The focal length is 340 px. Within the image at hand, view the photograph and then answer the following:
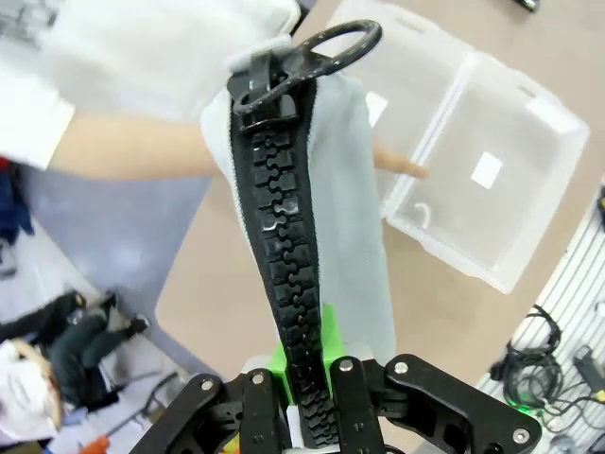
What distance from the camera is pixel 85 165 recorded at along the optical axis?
0.334 m

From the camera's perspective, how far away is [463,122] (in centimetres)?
48.5

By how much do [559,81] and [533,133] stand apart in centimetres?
11.9

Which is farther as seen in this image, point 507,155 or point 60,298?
point 60,298

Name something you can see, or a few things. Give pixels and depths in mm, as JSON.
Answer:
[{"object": "pouch", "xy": [354, 237], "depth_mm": 168}, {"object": "white sticker", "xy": [487, 169], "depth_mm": 483}]

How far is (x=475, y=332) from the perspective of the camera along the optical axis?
511 mm

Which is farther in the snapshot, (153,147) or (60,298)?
(60,298)

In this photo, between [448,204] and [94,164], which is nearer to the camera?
[94,164]

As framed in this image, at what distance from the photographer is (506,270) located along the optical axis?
1.497 feet

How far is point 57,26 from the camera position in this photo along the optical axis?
11.68 inches

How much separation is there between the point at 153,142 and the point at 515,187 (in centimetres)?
51.9

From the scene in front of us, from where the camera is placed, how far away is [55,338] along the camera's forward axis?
1.645m

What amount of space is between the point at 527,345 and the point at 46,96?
933 mm

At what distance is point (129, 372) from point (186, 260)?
67.34 inches

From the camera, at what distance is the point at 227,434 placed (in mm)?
104

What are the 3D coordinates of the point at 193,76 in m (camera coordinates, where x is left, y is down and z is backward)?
(0.183, -0.257, -0.507)

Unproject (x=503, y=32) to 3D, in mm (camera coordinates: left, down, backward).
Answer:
(-341, -342, -447)

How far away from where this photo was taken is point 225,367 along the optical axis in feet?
2.083
